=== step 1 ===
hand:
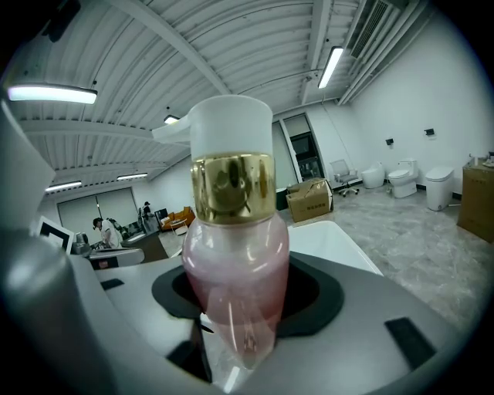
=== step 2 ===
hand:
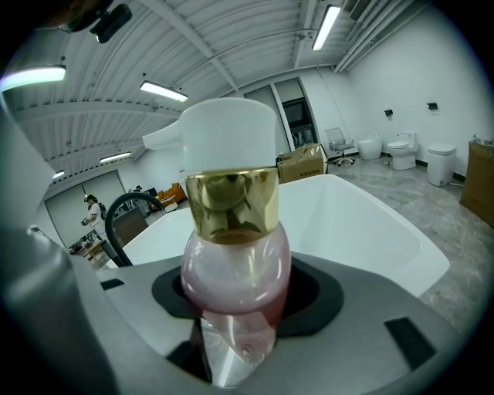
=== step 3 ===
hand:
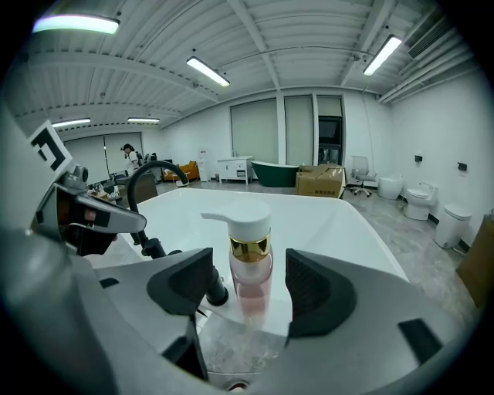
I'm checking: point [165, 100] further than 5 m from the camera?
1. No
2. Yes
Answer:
1
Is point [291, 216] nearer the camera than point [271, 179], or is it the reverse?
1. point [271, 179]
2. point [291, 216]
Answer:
2
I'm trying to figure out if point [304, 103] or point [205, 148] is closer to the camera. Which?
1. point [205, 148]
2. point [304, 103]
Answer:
2
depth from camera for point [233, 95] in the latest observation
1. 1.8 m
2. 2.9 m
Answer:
2
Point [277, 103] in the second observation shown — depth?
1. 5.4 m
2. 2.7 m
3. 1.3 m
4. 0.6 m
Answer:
2
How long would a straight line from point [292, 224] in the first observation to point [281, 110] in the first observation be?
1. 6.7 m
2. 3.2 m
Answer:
2
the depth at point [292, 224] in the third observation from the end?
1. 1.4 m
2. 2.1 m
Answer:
2
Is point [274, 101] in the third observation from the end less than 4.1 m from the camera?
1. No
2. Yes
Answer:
2
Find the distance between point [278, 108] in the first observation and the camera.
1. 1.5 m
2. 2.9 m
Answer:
2
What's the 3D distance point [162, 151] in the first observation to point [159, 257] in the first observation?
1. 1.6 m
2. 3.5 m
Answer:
2
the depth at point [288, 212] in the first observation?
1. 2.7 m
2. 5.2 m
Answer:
1
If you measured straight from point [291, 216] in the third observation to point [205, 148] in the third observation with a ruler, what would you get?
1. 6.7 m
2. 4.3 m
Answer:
2
